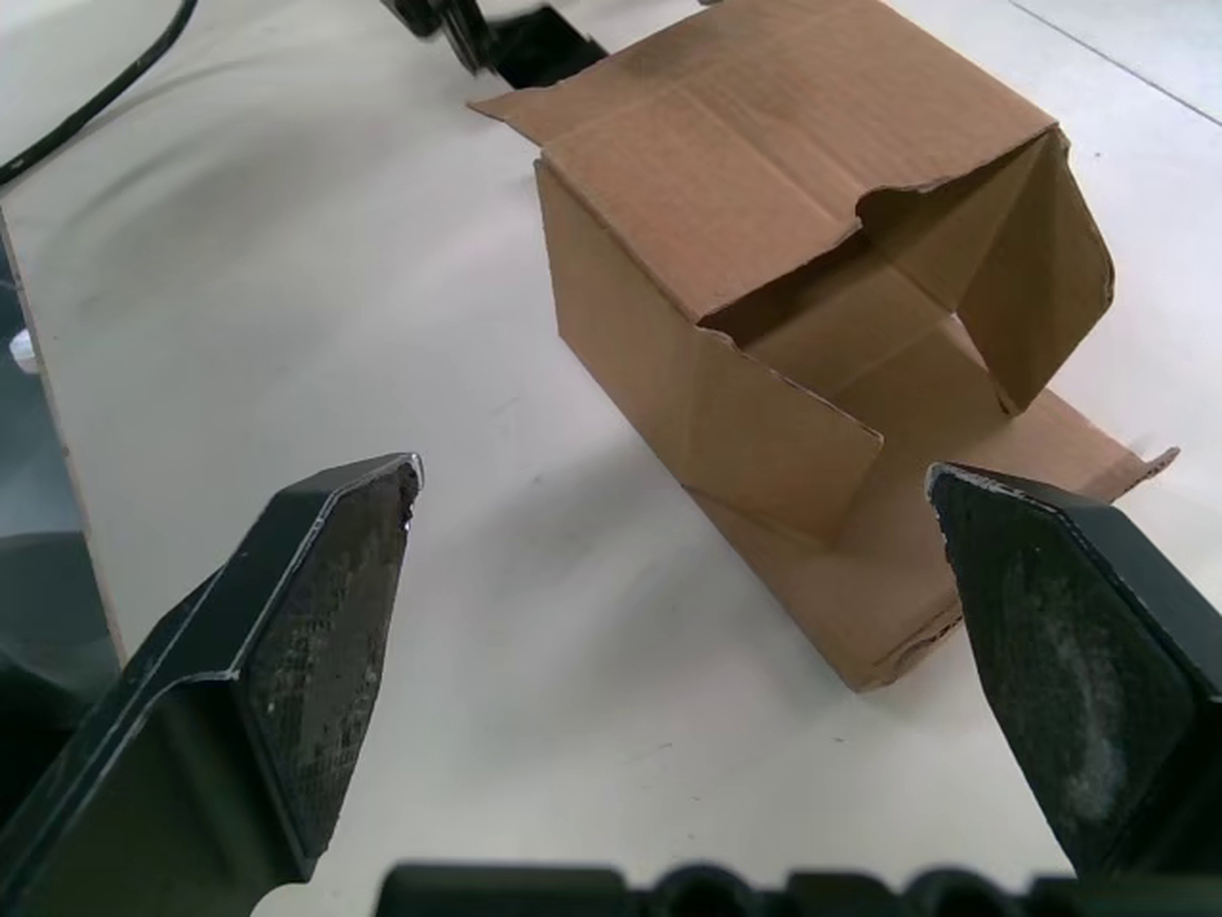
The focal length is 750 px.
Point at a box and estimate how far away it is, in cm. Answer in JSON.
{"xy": [837, 344], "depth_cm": 21.2}
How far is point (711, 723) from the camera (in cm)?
15.7
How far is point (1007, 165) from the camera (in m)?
0.169
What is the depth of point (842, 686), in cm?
15.9
